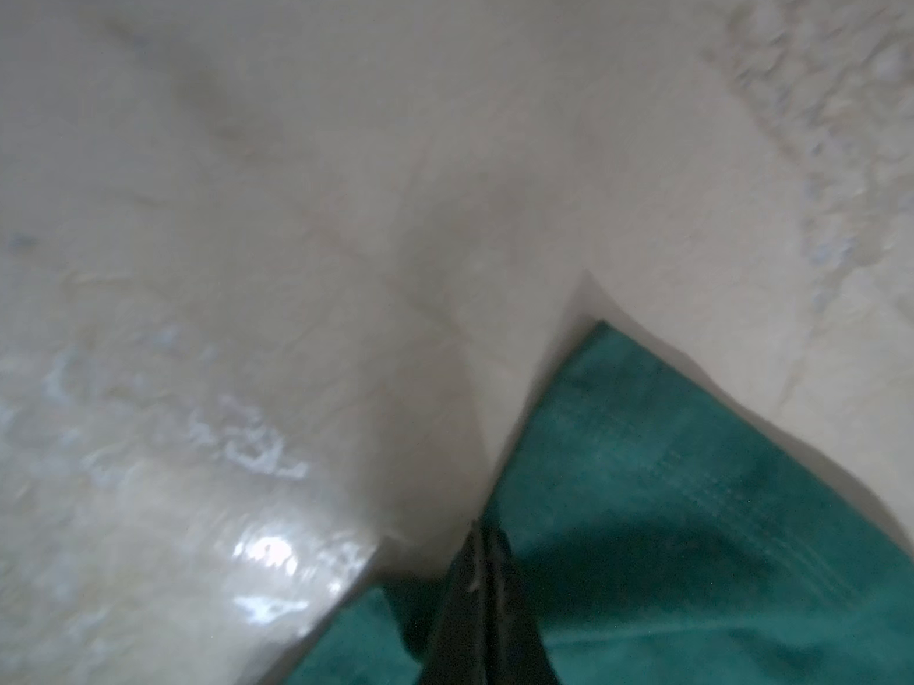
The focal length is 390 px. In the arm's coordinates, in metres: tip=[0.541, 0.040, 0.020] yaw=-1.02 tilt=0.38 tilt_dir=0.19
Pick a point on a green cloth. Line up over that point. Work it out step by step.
Green cloth: pixel (703, 531)
Where the gripper would land: (481, 539)
Offset right in the image ≈ 0.057 m
Offset up in the image ≈ 0.000 m
Image right, in the arm's axes = (cos(yaw), sin(yaw)) = (cos(-1.02), sin(-1.02)) = (0.523, -0.852)
Image up, in the arm's axes = (-sin(yaw), cos(yaw)) = (0.852, 0.523)
Move = offset right × image right + offset up × image up = 0.057 × (0.523, -0.852) + 0.000 × (0.852, 0.523) = (0.030, -0.049) m
New position = tip + move = (0.541, 0.040) + (0.030, -0.049) = (0.571, -0.009) m
Length of the move = √(0.030² + (-0.049)²) = 0.057 m
Already lined up (within 0.02 m)? 0.057 ≥ 0.02, so no
